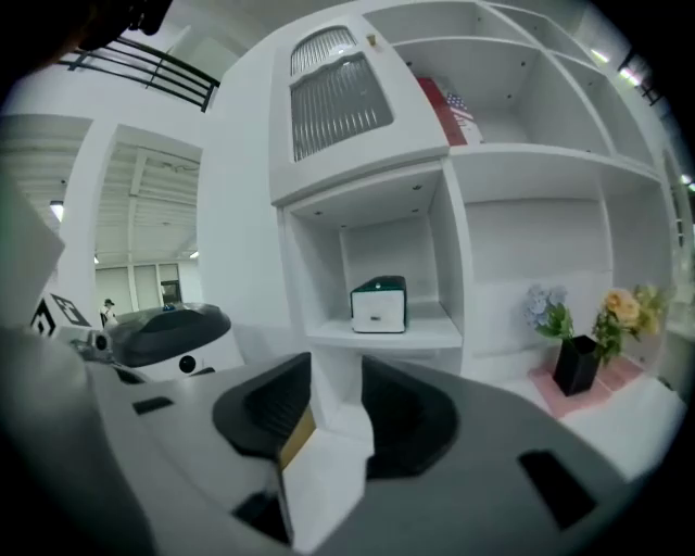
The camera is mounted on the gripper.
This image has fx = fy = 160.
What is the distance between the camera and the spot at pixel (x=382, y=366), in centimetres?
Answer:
7.7
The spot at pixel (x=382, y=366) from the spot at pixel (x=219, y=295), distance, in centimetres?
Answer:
111.4
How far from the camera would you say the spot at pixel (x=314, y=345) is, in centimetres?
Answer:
31.2
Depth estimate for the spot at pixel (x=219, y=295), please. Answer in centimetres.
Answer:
88.0
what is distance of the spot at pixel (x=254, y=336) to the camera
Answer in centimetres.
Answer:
75.8
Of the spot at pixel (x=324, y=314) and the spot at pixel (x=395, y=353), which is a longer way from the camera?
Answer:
spot at pixel (x=395, y=353)
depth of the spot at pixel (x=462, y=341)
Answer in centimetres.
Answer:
19.1
